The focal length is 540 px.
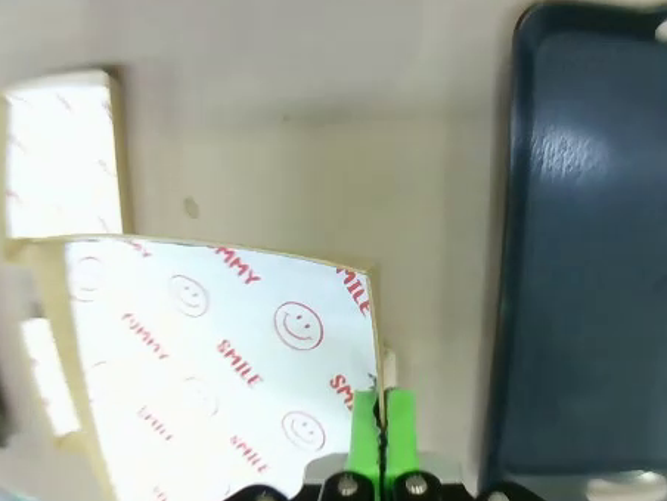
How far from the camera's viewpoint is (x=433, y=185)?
351 mm

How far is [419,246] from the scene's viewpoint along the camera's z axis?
0.366 m

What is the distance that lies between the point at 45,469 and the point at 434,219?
501mm

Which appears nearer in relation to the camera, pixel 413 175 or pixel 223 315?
pixel 223 315

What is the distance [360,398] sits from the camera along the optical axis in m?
0.130

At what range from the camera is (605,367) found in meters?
0.366

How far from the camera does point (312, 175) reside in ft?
1.189

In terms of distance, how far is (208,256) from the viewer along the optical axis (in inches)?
6.02

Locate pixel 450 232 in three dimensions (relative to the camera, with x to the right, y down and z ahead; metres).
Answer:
(0.080, -0.012, 0.359)

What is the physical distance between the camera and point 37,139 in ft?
1.268

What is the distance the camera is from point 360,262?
0.376 metres

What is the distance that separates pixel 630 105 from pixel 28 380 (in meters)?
0.575

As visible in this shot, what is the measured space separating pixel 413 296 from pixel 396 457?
27.4cm

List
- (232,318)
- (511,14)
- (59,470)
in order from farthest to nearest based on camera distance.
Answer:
(59,470)
(511,14)
(232,318)

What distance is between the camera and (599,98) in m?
0.311

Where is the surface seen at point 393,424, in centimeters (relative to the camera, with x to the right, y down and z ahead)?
(1.3, 4.0, 11.7)

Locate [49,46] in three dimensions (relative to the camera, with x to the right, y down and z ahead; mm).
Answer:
(-225, -161, 361)

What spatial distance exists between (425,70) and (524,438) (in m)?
0.293

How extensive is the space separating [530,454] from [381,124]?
0.289 metres

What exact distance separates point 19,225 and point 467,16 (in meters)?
0.392

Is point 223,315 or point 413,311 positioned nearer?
point 223,315

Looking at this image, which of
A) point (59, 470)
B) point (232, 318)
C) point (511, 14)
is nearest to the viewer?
point (232, 318)

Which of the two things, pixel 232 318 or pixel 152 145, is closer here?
pixel 232 318
